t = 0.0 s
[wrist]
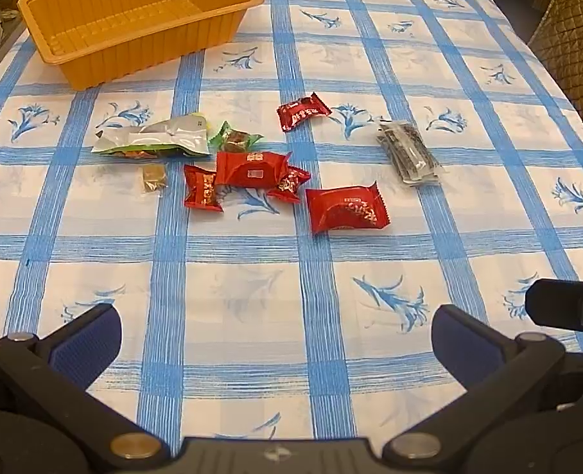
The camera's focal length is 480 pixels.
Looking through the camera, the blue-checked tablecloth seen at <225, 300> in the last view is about 361 mm away.
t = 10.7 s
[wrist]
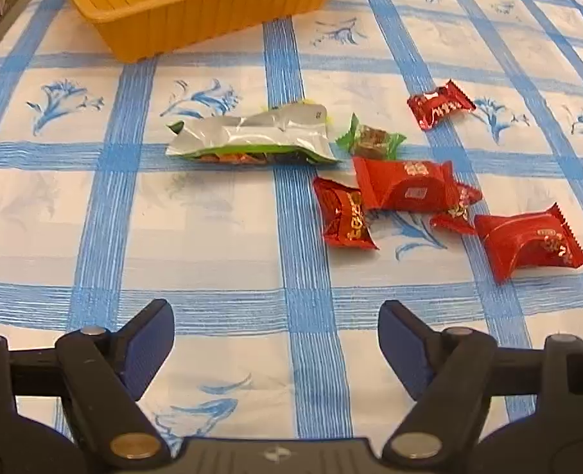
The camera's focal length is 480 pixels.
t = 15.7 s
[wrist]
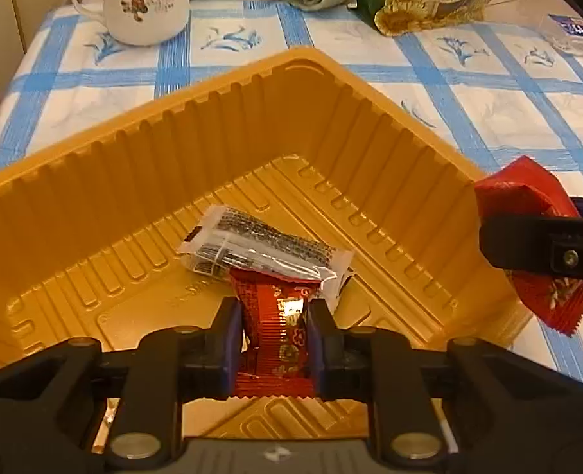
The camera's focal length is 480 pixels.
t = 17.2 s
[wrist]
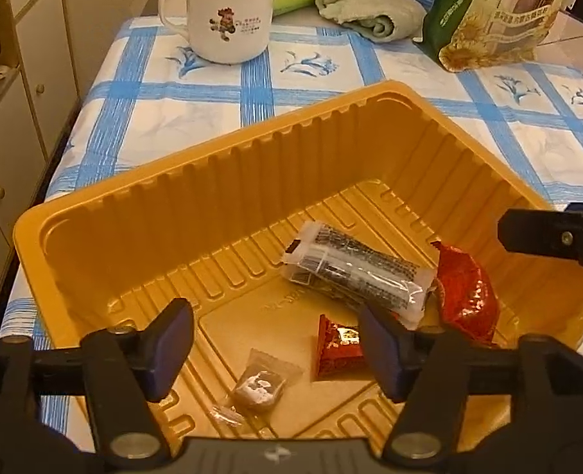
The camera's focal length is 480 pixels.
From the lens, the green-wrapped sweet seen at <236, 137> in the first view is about 450 mm away.
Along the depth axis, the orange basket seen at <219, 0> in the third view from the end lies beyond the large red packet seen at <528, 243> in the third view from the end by 84 mm.
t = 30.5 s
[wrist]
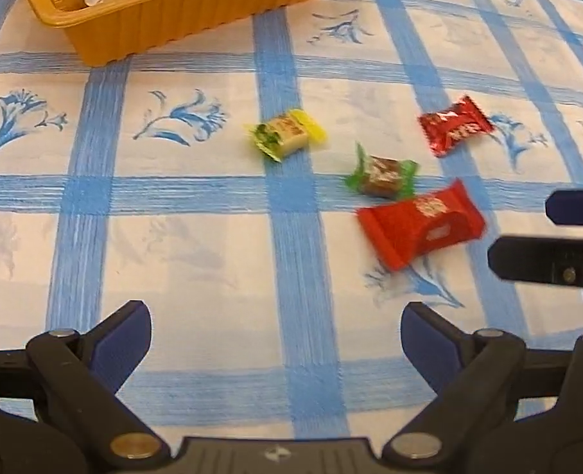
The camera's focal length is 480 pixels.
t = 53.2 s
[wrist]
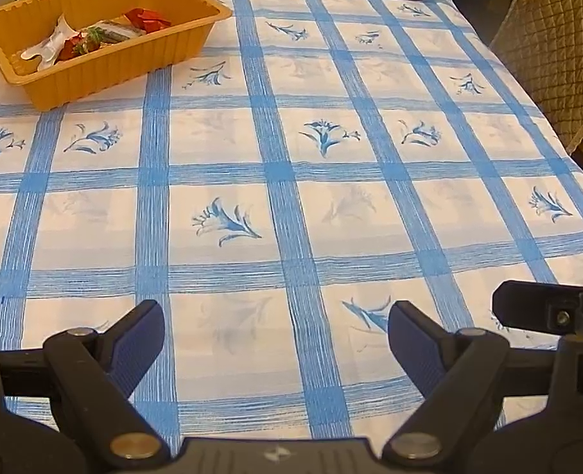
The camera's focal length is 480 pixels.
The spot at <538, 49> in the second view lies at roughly 463 mm from the camera.
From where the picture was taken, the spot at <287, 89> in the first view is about 524 mm away.
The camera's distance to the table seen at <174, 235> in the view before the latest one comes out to 251 mm.
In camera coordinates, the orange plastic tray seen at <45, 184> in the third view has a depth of 221 mm.
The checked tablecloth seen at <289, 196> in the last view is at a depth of 438 mm.
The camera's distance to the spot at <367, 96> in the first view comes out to 530 mm.
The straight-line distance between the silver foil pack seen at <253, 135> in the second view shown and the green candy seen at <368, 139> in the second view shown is 80 mm.
